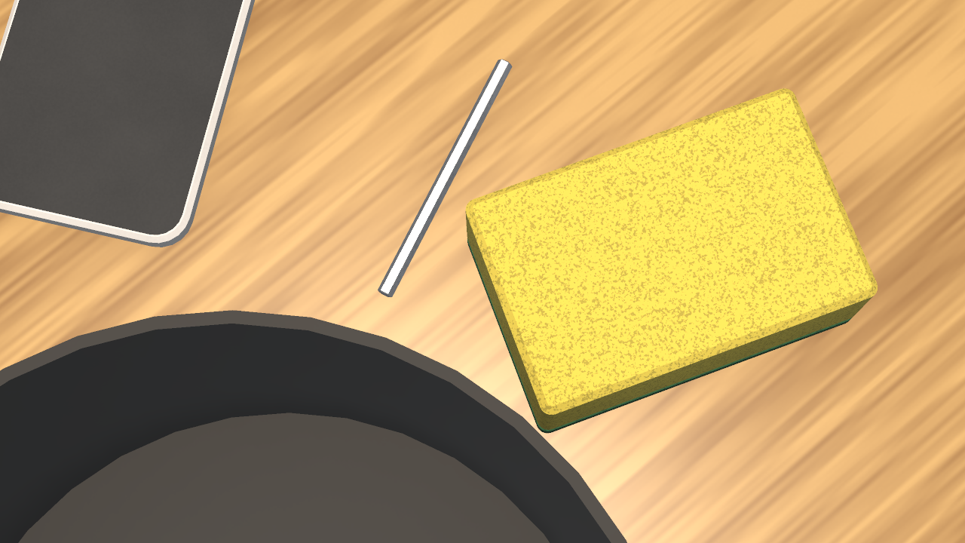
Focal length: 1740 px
the depth at the spot at (457,398)? -> The camera is 39.4 cm from the spot at (457,398).
What's the depth of the spot at (41,341) in this frame? -> Its depth is about 50.1 cm.
Ranking the spot at (44,360) and the sponge seen at (667,259) by distance from the camera, which comes out farther? -> The sponge seen at (667,259), it's more distant.
